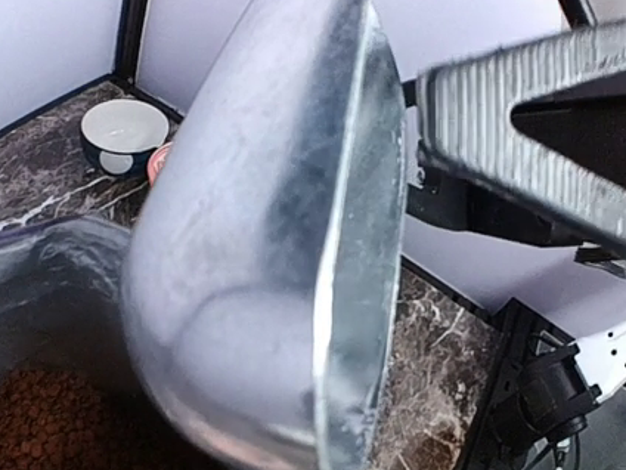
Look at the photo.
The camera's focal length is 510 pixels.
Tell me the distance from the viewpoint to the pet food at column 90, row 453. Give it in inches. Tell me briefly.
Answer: 11 in or so.
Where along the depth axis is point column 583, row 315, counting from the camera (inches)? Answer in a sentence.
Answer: It's roughly 26 in from the lens.
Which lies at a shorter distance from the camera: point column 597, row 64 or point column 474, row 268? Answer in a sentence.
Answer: The closer one is point column 597, row 64.
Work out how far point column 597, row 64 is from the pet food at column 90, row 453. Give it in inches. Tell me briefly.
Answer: ~13 in
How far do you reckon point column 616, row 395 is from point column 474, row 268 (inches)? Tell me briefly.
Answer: Around 12 in.
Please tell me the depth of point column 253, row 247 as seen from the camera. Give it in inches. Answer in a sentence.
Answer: I'd say 2 in.
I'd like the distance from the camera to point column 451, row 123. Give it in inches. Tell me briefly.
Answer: About 3 in.
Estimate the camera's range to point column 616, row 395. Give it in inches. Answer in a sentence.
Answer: The camera is 25 in from point column 616, row 395.
